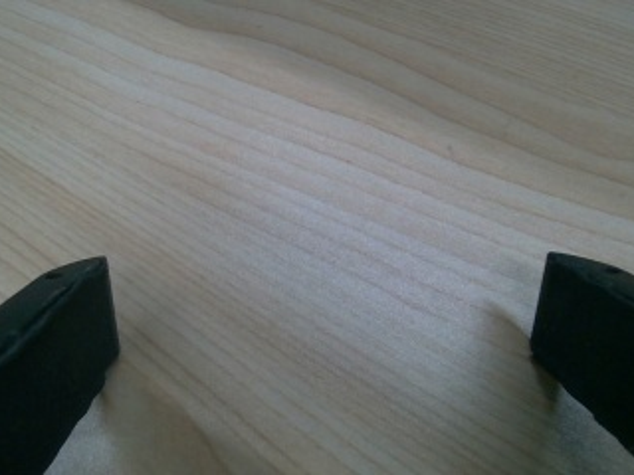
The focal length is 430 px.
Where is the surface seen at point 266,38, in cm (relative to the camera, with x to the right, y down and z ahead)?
(-1.7, -6.6, 14.1)

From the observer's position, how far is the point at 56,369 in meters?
0.061

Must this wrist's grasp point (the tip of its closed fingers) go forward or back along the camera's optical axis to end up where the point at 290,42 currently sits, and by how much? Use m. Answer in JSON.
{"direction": "forward", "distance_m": 0.028}

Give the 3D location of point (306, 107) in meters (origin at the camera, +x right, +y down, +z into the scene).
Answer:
(-0.003, -0.039, 0.128)

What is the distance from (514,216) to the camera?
11.5cm

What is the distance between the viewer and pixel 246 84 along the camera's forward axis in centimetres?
13.1

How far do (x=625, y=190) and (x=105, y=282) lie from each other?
130 millimetres

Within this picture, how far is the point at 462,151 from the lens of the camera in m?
0.124

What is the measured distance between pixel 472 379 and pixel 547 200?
54 millimetres

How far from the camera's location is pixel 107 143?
0.118 metres

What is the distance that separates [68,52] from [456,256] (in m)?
0.134

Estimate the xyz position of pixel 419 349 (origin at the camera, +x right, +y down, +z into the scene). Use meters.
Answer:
(0.022, 0.025, 0.097)

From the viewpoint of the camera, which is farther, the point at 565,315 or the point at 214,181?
the point at 214,181

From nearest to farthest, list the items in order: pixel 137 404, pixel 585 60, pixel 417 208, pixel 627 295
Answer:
1. pixel 627 295
2. pixel 137 404
3. pixel 417 208
4. pixel 585 60

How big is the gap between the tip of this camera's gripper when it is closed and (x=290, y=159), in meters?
0.030

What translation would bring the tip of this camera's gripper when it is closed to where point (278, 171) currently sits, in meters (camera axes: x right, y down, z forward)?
(-0.011, -0.025, 0.004)

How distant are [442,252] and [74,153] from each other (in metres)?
0.102

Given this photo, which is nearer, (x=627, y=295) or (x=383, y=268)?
(x=627, y=295)

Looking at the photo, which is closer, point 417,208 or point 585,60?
point 417,208

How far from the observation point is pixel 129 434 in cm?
8.5

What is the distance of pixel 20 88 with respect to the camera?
0.410 ft

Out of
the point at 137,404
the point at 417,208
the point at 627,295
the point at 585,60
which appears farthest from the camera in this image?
the point at 585,60

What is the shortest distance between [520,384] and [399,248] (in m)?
0.039

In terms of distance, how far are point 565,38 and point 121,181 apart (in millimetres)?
149

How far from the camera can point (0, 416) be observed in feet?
0.166

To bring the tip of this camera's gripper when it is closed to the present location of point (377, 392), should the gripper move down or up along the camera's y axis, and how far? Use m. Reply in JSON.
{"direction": "down", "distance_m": 0.027}

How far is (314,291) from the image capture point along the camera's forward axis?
10.2cm
